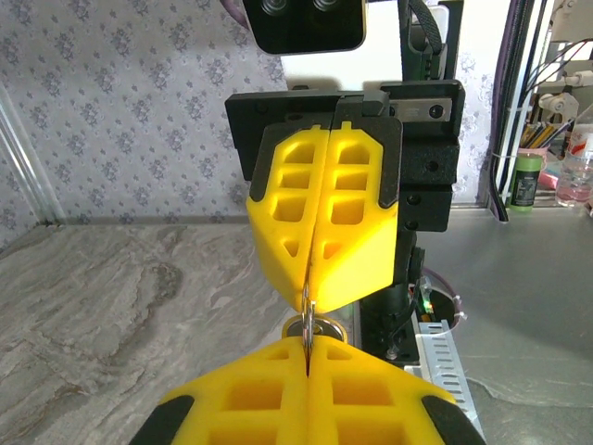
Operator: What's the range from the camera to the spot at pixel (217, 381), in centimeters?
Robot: 6.9 cm, roughly.
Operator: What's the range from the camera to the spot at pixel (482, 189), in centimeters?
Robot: 74.8 cm, roughly.
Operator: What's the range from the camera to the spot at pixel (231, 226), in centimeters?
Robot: 75.9 cm, roughly.
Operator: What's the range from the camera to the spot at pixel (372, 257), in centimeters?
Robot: 11.4 cm, roughly.
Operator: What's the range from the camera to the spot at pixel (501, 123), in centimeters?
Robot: 65.5 cm, roughly.
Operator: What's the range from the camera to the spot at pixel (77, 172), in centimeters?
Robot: 83.4 cm, roughly.
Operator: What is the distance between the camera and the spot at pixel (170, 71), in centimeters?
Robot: Around 70.0 cm.
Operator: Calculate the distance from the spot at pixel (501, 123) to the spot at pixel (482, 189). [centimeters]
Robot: About 14.5 cm, straight-line.
